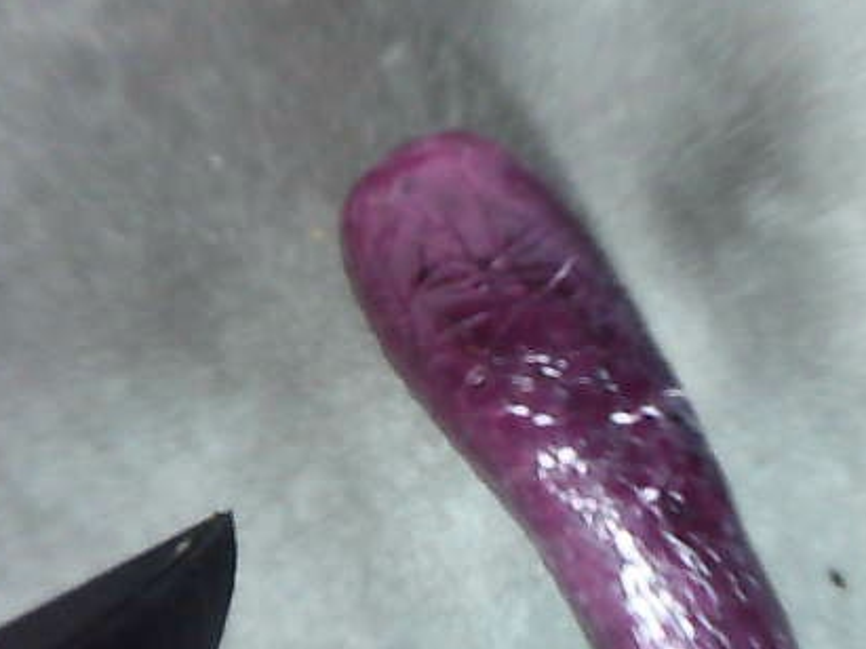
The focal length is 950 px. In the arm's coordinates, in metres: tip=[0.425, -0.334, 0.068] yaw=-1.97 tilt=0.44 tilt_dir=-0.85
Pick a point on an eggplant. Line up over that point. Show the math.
Eggplant: at (506, 323)
Going straight down, the gripper lands at: (538, 520)
Error right in the picture ≈ -0.006 m
Error up in the picture ≈ 0.031 m
Picture right, in the arm's axes = (cos(yaw), sin(yaw)) = (cos(-1.97), sin(-1.97)) = (-0.389, -0.921)
Picture up, in the arm's axes = (-sin(yaw), cos(yaw)) = (0.921, -0.389)
Move = error right · picture right + error up · picture up = -0.006 · (-0.389, -0.921) + 0.031 · (0.921, -0.389) = (0.031, -0.007) m
Goal = tip + move = (0.425, -0.334) + (0.031, -0.007) = (0.456, -0.341) m
Distance to move = √(0.031² + (-0.007)²) = 0.032 m
Already lined up (within 0.02 m)? 0.032 ≥ 0.02, so no
